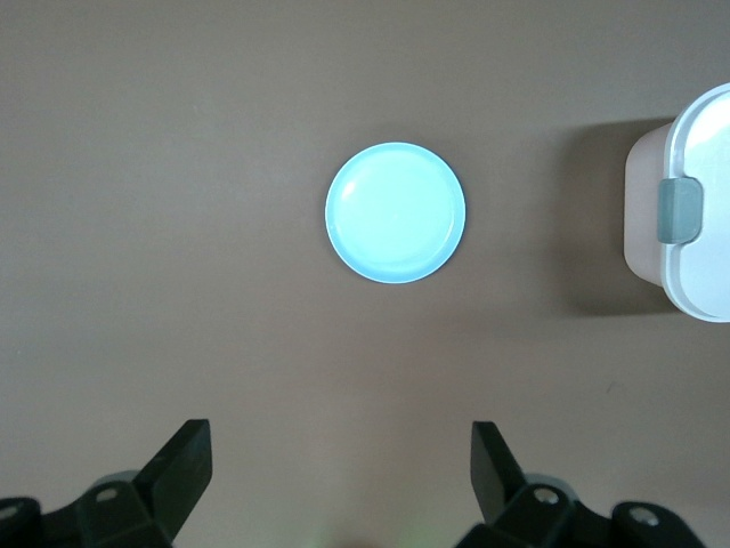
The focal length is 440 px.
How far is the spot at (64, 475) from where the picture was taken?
69.8 cm.

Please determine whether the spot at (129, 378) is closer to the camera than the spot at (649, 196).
No.

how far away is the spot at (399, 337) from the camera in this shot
63.3 cm.

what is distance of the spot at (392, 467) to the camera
66.7 cm.

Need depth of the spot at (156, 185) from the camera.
61.4 cm.

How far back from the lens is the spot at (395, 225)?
60.0 cm.

